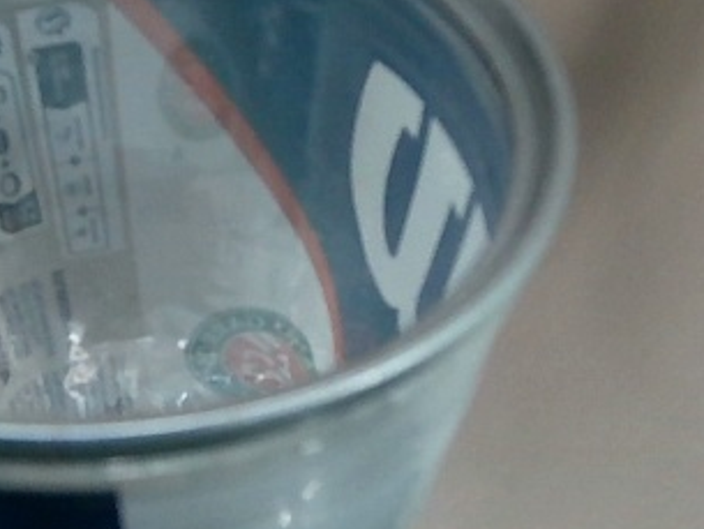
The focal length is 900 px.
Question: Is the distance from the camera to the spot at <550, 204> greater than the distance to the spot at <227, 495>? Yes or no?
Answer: Yes

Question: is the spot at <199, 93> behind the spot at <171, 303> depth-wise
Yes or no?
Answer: No

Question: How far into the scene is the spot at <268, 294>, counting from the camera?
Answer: 6.5 inches

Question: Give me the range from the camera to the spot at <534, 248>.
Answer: 6.0 inches

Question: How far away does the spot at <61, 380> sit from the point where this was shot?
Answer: 6.7 inches

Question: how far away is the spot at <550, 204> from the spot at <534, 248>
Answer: 0.3 inches

